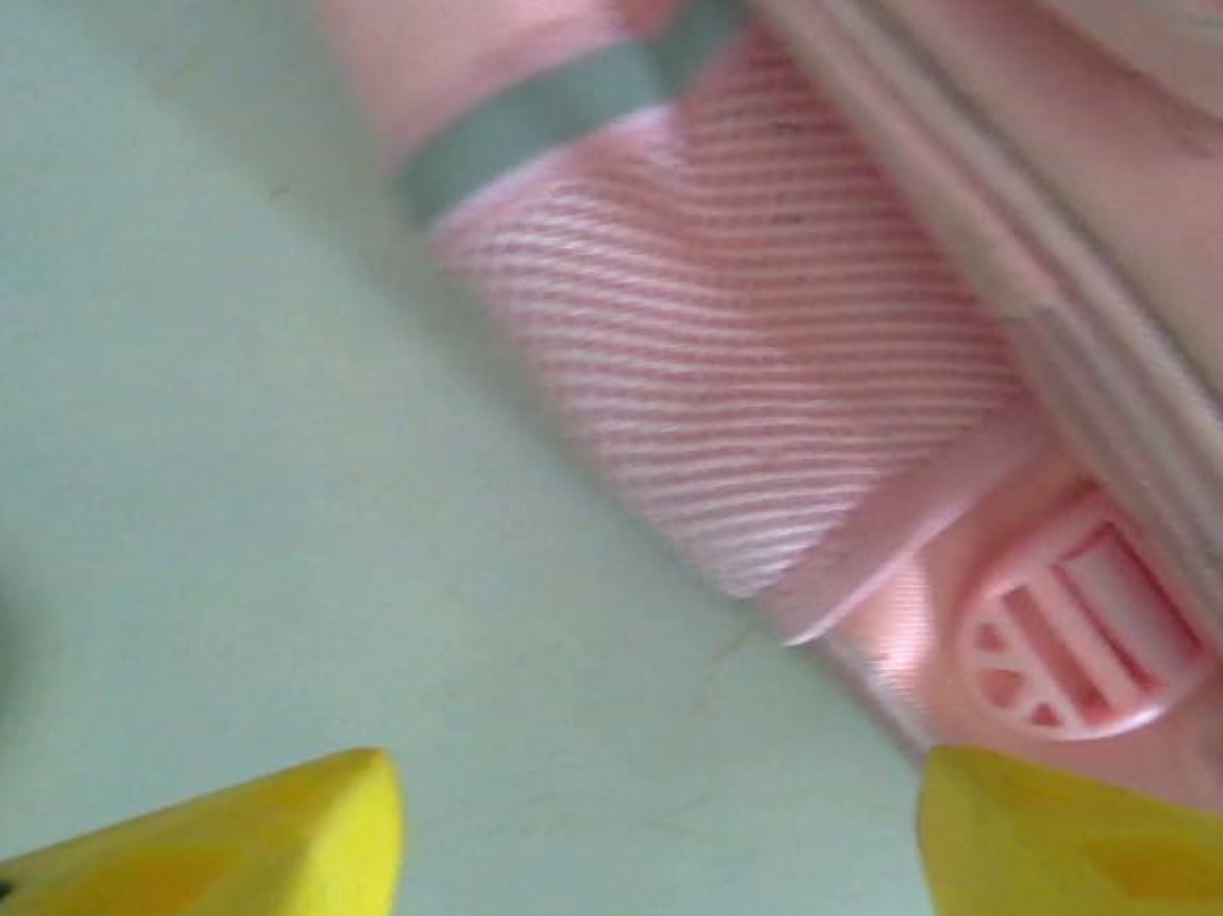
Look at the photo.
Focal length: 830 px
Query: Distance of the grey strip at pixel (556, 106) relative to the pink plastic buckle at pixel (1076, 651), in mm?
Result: Roughly 114 mm
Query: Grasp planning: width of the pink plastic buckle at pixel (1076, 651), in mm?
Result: Roughly 32 mm
